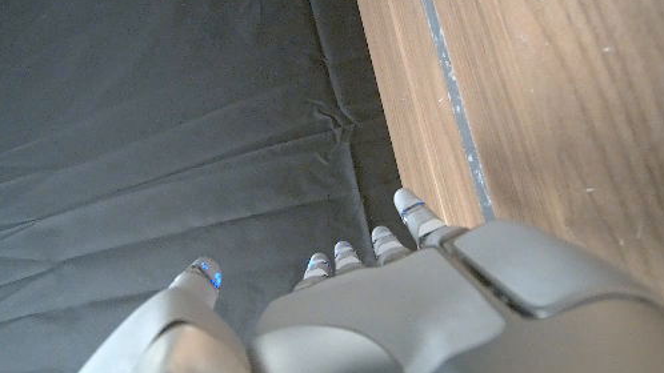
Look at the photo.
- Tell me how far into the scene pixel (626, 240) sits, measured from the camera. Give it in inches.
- About 5.1 in.
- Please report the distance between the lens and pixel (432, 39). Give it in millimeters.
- About 267 mm.
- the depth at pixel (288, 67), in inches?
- About 21.1 in.
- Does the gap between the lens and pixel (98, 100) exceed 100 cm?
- No.
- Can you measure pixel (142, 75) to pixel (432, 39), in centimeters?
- About 54.7 cm.
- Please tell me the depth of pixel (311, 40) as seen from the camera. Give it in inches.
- About 21.4 in.
